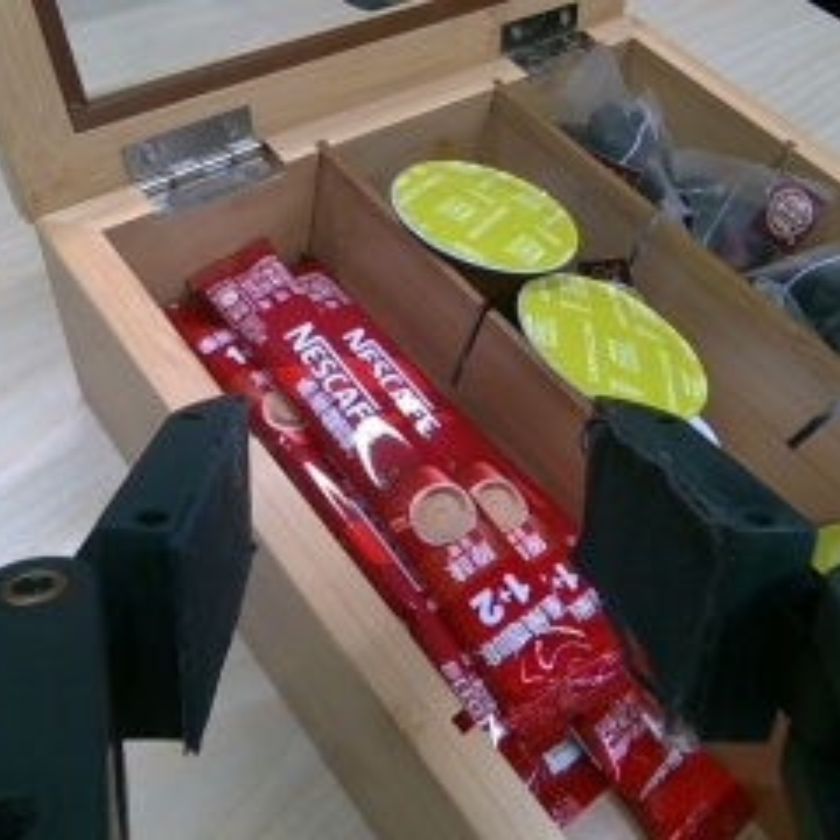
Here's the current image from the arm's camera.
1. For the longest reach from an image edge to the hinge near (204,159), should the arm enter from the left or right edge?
right
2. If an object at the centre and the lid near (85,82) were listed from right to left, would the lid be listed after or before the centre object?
after
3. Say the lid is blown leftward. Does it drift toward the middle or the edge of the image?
the edge
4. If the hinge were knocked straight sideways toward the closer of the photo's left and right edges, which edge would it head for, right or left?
left
